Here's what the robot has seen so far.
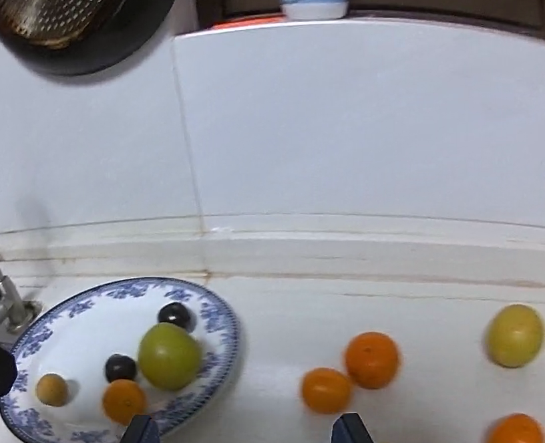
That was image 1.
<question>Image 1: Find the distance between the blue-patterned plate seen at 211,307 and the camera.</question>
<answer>36.1 cm</answer>
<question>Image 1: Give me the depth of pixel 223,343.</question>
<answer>31.5 cm</answer>
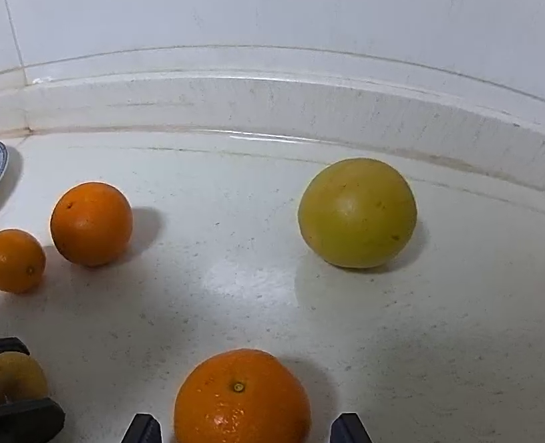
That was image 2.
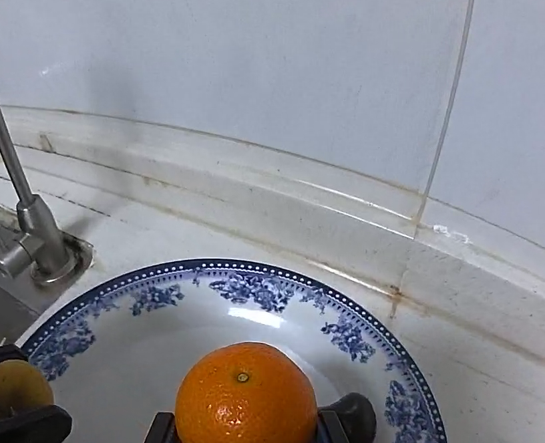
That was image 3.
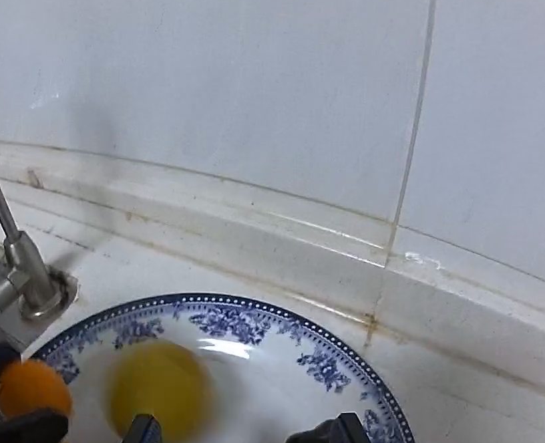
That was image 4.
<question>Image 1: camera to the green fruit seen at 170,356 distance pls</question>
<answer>26.7 cm</answer>
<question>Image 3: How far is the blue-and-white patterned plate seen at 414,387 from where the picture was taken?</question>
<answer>17.5 cm</answer>
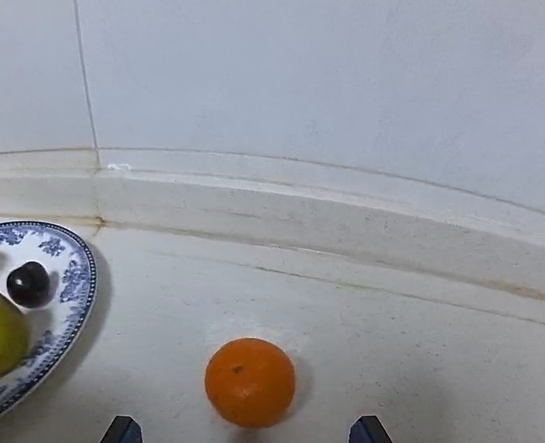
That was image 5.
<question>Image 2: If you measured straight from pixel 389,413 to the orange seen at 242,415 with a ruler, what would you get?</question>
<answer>6.1 cm</answer>
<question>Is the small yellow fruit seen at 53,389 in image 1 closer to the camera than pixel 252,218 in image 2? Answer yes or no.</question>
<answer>No</answer>
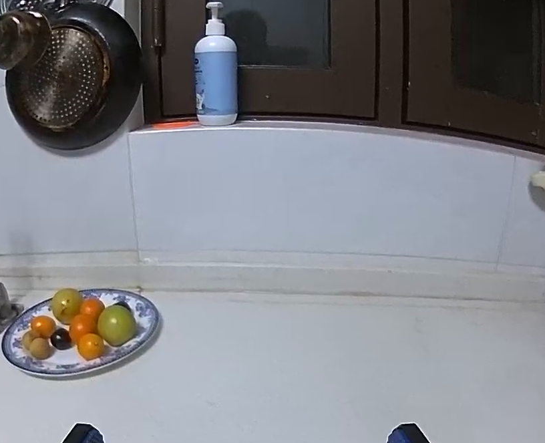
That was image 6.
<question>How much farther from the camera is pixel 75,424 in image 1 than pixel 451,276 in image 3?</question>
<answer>3.5 cm</answer>
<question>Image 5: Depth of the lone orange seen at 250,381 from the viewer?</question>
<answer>16.3 cm</answer>
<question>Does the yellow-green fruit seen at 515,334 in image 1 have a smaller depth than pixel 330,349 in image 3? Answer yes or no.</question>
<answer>No</answer>
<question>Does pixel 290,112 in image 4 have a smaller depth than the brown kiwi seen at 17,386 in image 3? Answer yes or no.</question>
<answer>No</answer>
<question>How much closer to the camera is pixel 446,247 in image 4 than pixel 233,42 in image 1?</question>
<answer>13.4 cm</answer>
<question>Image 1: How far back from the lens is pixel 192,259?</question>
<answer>42.9 cm</answer>
